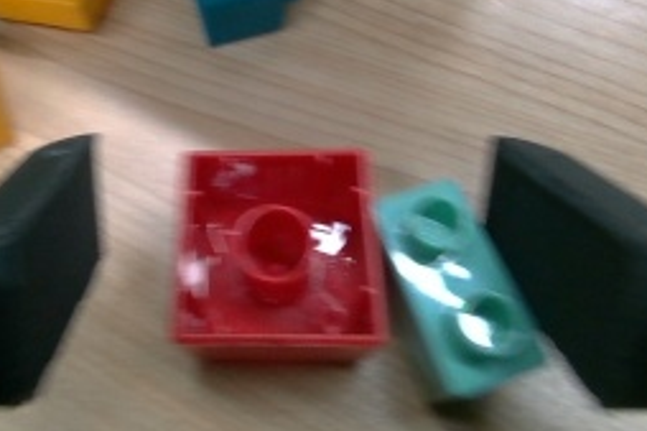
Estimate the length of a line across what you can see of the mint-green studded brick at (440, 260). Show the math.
Real span ≈ 3.1 cm
Endpoints: (412, 189), (492, 388)
Span in pixels = √((492 − 412)² + (388 − 189)²) = 214 px
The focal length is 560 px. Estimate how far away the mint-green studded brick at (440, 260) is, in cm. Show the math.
Depth = focal length × real span / span in pixels = 560 × 3.1 / 214 = 8.1 cm
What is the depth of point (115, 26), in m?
0.141
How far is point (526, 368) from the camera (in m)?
0.079
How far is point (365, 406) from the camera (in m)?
0.096
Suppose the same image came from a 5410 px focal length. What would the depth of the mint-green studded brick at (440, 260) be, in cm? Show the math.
Depth = focal length × real span / span in pixels = 5410 × 3.1 / 214 = 78.4 cm
